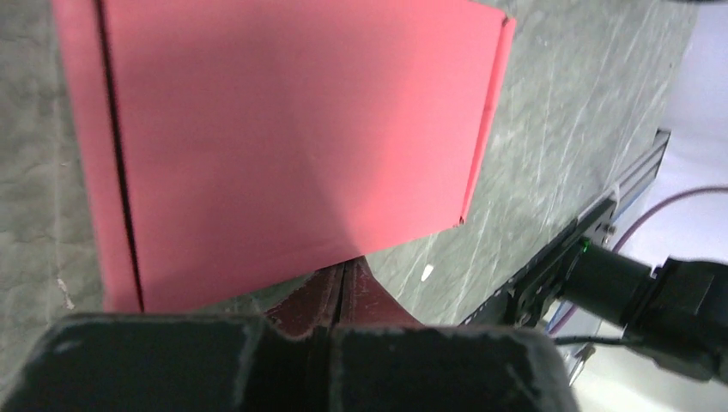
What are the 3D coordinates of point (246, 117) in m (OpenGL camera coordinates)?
(-0.025, 0.020, -0.081)

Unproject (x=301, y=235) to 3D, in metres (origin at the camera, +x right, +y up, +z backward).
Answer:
(-0.017, -0.008, -0.102)

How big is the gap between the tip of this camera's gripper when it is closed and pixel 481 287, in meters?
0.150

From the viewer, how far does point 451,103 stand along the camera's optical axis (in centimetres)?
12.2

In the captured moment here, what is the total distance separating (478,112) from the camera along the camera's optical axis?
0.431 ft

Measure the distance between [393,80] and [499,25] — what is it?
0.047 metres

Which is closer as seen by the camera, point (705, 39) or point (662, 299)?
point (662, 299)

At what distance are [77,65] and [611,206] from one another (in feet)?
1.519

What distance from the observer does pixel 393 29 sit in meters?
0.098

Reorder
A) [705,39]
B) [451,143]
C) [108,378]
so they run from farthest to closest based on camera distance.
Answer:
1. [705,39]
2. [451,143]
3. [108,378]

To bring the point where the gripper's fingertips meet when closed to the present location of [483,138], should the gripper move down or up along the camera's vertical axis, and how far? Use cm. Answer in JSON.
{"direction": "up", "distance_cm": 4.3}

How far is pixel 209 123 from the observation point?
0.076 meters

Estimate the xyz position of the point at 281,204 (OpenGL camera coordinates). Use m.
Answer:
(-0.021, 0.001, -0.094)

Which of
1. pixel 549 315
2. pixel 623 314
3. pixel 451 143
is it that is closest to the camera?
pixel 451 143

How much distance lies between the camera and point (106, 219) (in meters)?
0.071

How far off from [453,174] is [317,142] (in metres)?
0.062

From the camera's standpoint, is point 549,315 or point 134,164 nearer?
point 134,164

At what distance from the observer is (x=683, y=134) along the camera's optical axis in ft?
1.594

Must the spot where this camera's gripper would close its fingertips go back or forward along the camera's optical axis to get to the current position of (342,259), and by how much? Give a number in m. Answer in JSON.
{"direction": "back", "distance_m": 0.033}

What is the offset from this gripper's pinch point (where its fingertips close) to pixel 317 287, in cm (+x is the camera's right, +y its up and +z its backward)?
(-0.6, -0.3, 5.1)

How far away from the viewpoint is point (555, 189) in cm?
28.9

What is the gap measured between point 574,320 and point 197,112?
528 millimetres

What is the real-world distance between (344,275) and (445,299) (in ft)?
0.462

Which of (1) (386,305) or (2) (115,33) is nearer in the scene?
(2) (115,33)

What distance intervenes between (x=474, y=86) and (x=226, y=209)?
90 millimetres

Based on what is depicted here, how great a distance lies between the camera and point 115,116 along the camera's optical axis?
0.219 ft

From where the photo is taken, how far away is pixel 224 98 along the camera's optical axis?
0.250 ft
